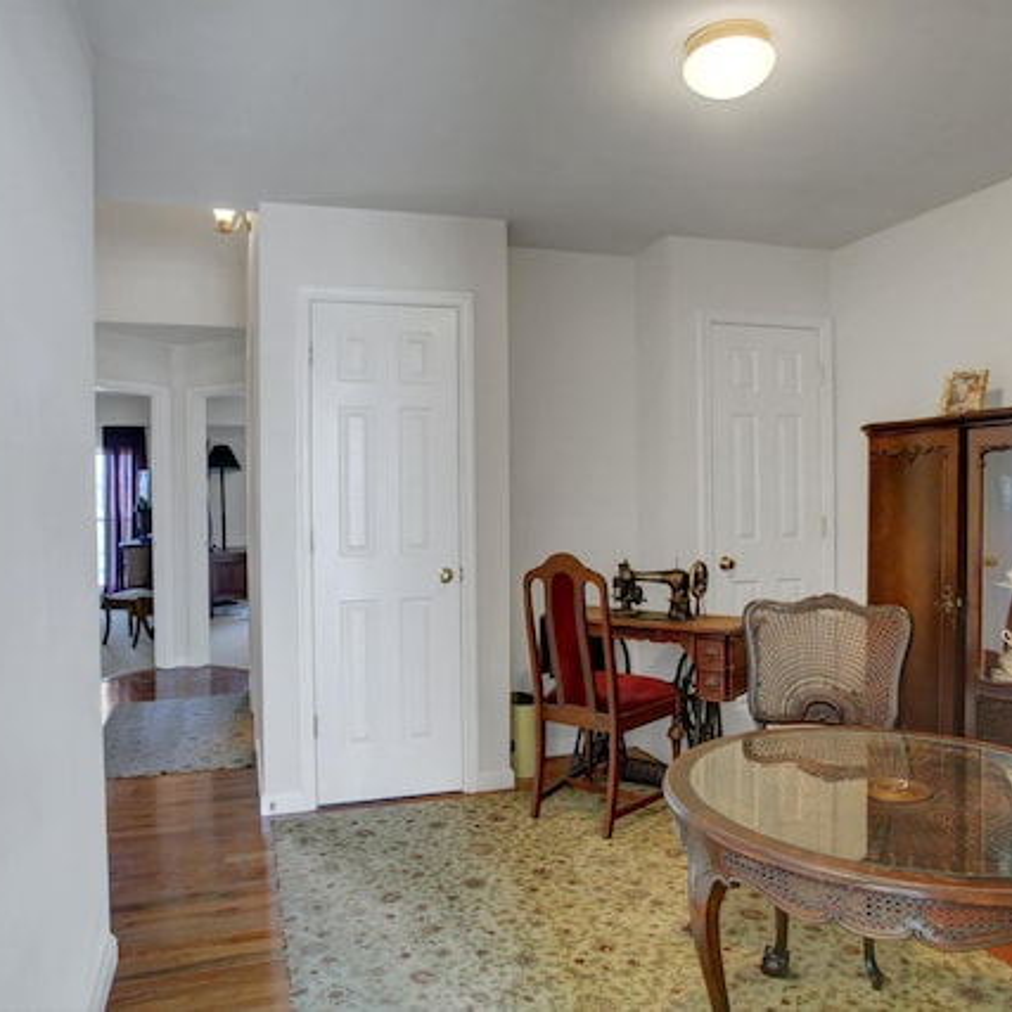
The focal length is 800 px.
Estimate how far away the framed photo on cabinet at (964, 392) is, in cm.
331.6
